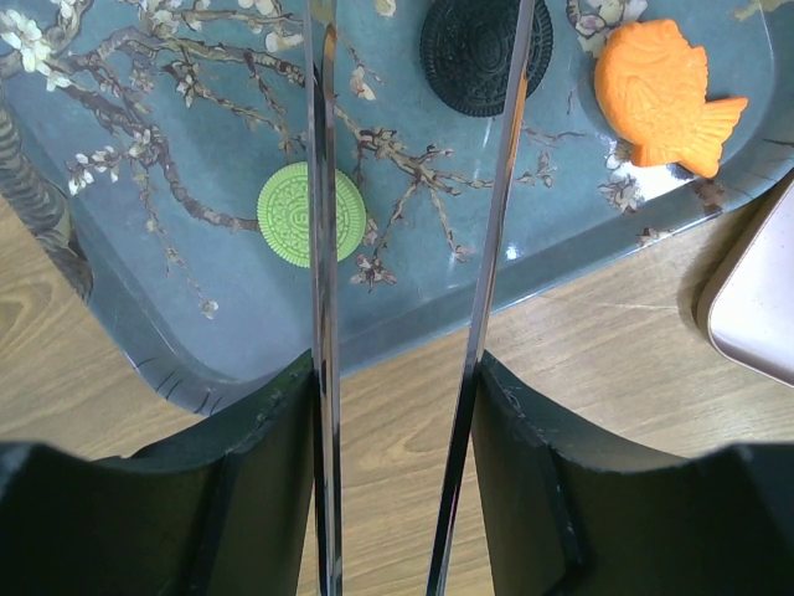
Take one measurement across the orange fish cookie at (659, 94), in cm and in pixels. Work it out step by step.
Real size ~ 6.2 cm
Edge pixels: (609, 36), (719, 164)
Apparent size = sqrt((719 - 609)**2 + (164 - 36)**2) = 169 px
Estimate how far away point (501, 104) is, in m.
0.177
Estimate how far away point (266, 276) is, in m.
0.225
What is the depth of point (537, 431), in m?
0.084
